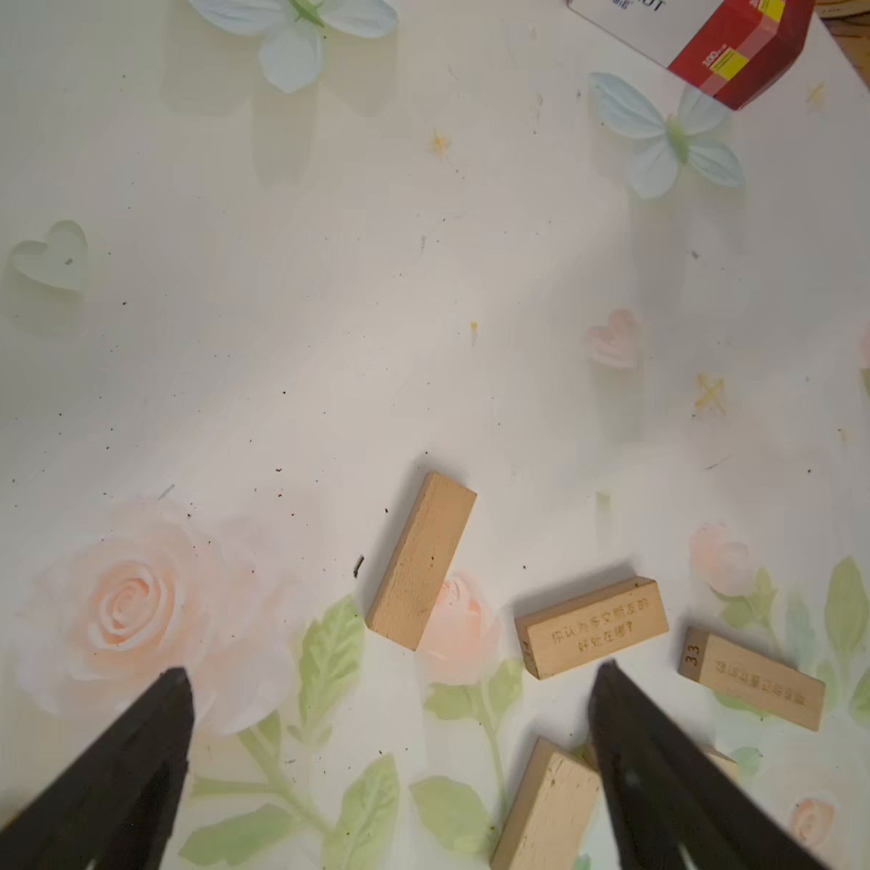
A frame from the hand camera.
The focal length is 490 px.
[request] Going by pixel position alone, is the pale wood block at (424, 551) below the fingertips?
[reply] no
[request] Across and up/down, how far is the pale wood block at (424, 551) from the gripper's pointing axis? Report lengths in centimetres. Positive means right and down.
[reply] +1.3, +7.2
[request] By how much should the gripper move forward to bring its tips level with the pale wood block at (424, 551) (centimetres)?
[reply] 12.3
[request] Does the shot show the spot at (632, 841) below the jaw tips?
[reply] yes
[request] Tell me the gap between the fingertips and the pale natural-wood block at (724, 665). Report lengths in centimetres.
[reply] 24.4
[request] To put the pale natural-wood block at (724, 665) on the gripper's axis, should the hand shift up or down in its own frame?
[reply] down
